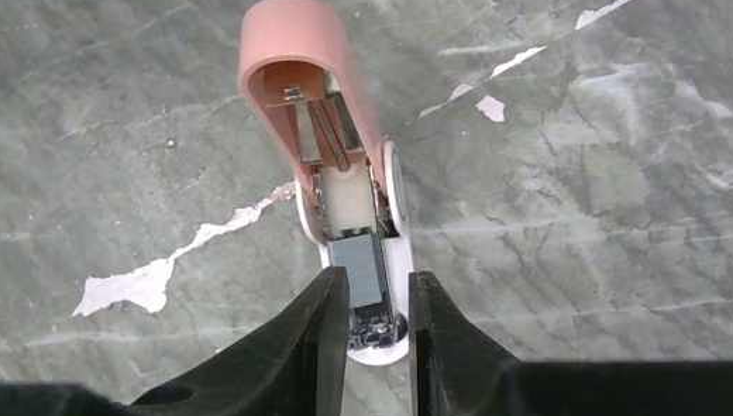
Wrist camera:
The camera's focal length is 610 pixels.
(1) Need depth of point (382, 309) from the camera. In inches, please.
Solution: 6.7 inches
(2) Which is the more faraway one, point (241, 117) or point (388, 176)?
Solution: Point (241, 117)
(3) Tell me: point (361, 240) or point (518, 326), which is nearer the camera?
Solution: Point (361, 240)
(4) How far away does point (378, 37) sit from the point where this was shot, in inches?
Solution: 7.3 inches
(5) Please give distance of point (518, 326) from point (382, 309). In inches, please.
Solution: 1.8 inches
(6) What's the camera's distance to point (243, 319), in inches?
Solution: 7.9 inches
